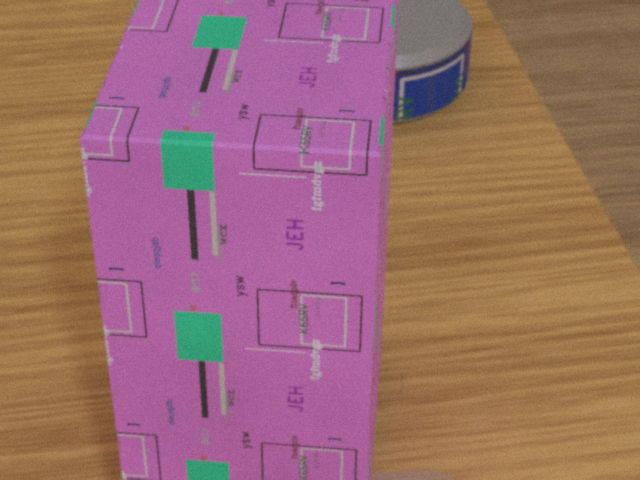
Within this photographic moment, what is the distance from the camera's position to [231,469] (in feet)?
1.141

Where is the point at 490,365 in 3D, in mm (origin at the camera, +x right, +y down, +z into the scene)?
(59, 44, 460)

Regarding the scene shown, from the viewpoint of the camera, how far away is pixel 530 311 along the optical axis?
48.2 centimetres

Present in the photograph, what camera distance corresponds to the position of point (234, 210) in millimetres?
294

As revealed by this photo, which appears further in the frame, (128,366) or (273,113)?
(128,366)

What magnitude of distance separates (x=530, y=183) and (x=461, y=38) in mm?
74

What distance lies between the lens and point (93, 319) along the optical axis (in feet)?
1.565

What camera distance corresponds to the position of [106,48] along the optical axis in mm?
629

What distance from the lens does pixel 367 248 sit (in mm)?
298

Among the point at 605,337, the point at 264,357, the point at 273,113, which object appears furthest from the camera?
the point at 605,337

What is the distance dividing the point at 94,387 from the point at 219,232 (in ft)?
0.553

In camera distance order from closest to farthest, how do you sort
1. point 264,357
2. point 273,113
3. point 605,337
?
point 273,113, point 264,357, point 605,337

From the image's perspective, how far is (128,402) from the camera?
33.6cm

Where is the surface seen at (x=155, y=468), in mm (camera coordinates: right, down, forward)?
(-44, 61, 350)

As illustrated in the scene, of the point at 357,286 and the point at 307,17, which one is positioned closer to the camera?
the point at 357,286

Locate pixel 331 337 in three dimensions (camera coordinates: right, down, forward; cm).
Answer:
(0.3, 2.3, 31.5)

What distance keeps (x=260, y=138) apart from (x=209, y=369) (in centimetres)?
6.9

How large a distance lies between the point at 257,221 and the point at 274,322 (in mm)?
30

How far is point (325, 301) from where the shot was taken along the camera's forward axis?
0.309 meters

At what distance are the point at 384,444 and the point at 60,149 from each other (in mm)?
213

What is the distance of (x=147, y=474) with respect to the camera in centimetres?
35.2

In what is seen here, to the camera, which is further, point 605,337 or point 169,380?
point 605,337

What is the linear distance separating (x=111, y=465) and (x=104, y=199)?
0.496ft
